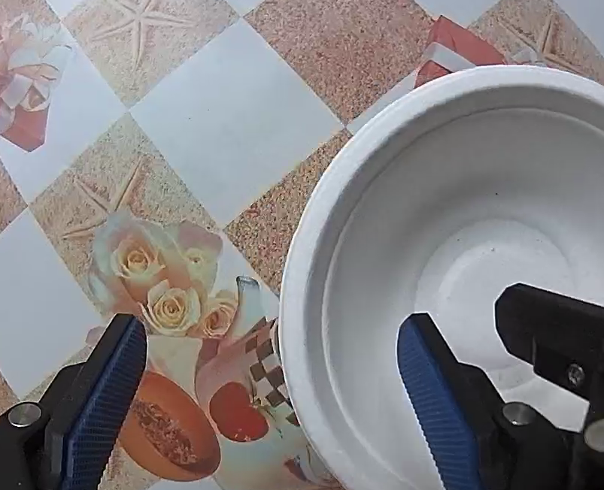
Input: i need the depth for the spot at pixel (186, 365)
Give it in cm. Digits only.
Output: 17.6
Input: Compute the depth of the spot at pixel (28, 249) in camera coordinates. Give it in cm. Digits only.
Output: 17.8
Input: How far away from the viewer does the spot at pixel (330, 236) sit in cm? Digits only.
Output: 14.3
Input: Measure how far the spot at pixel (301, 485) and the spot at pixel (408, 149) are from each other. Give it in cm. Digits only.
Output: 13.7
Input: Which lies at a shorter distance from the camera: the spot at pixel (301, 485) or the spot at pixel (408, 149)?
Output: spot at pixel (408, 149)
